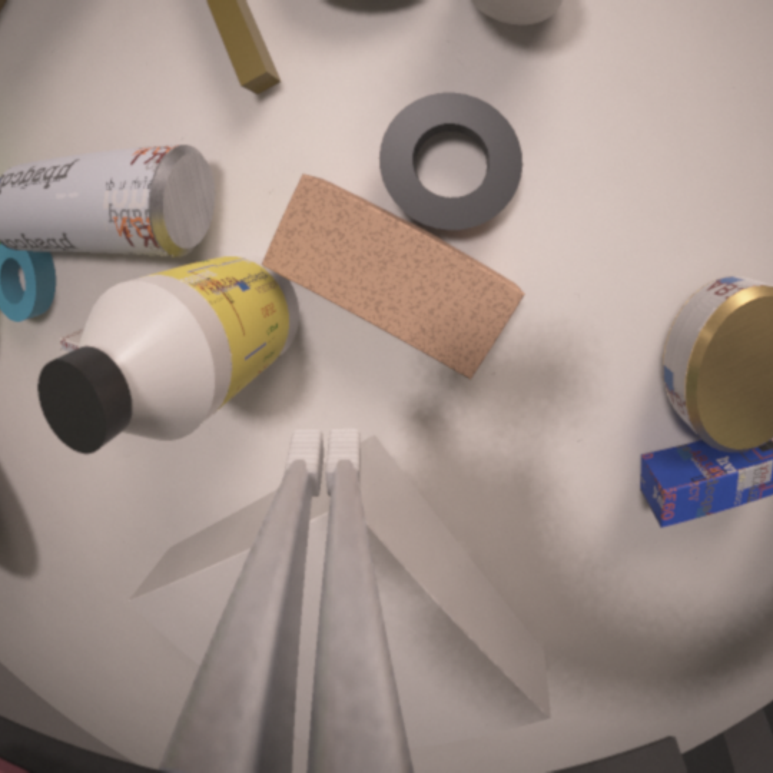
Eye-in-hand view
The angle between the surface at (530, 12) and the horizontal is 88°.
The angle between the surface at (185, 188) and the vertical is 0°.
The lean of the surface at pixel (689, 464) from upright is 0°.
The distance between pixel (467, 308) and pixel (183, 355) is 10.9 centimetres.
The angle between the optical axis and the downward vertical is 23°.
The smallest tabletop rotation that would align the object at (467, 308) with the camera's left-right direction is 28°.
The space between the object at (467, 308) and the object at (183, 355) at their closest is 0.6 centimetres.
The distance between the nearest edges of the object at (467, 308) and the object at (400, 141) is 0.3 centimetres.
